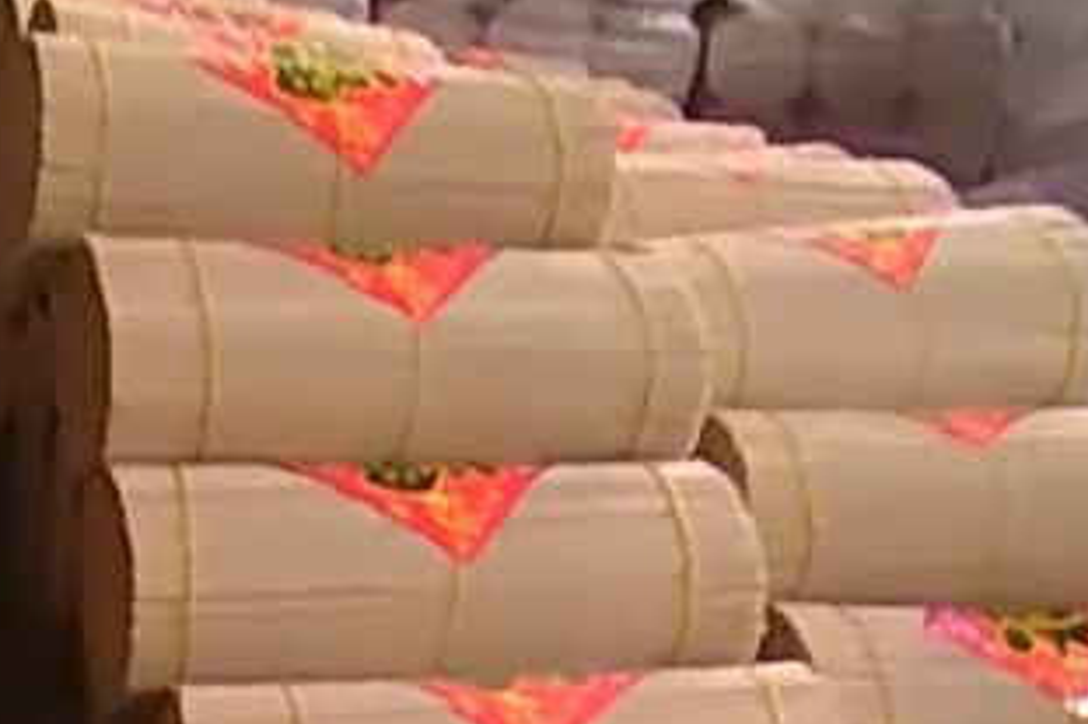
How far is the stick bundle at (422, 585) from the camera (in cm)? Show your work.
Edges: (79, 585), (764, 550)
Physical size ≈ 33.2 cm
Size in pixels = √((764 - 79)² + (585 - 550)²) = 686 px
Focal length ≈ 1990 px
Distance from the camera = focal length · physical size / size in pixels = 1990 · 33.2 / 686 = 96.3 cm
